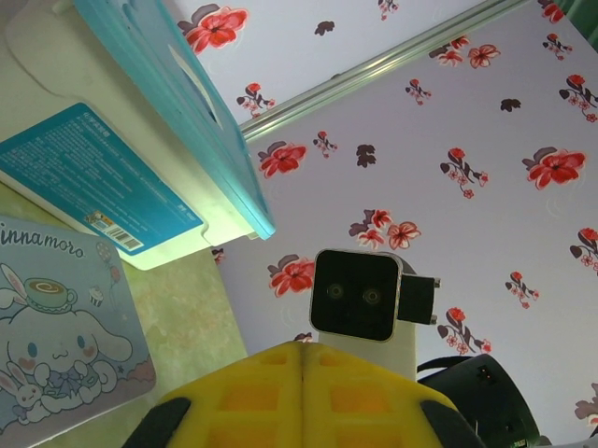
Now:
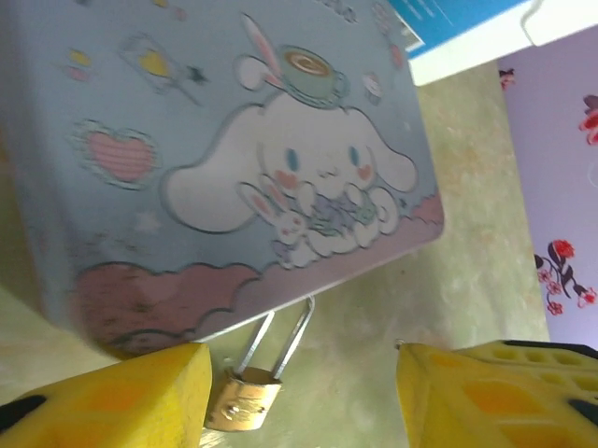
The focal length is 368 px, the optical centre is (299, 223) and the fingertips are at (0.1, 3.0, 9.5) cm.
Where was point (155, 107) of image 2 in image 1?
out of view
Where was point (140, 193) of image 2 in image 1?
out of view
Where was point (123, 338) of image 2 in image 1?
out of view
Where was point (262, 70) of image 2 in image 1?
[13, 295]
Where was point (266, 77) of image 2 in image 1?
[16, 299]
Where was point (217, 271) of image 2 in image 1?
out of view
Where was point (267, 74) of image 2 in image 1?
[17, 297]
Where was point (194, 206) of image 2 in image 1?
out of view
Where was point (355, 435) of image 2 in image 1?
out of view
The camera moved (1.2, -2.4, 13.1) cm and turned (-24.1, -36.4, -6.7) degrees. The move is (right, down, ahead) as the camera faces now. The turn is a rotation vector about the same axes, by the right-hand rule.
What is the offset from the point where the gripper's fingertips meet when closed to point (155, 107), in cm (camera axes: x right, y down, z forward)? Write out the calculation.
Match in image 1: out of view, so can't triangulate
Estimated depth: about 9.6 cm
Right of the camera = (x - centre x) * depth / focal length = (155 - 299) * 9.6 / 368 = -3.8 cm
Down from the camera = (y - centre y) * depth / focal length = (107 - 223) * 9.6 / 368 = -3.0 cm
From the fingertips = (right, down, depth) - fingertips = (-3.8, -3.0, 9.6) - (0.1, 3.0, 9.5) = (-3.9, -6.0, 0.1) cm
Between the fingers? no
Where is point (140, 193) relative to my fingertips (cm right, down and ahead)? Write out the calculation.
Match in image 1: out of view, so can't triangulate
Estimated depth: about 9.0 cm
Right of the camera = (x - centre x) * depth / focal length = (140 - 299) * 9.0 / 368 = -3.9 cm
Down from the camera = (y - centre y) * depth / focal length = (193 - 223) * 9.0 / 368 = -0.7 cm
From the fingertips = (right, down, depth) - fingertips = (-3.9, -0.7, 9.0) - (0.1, 3.0, 9.5) = (-4.0, -3.7, -0.5) cm
Between the fingers? no
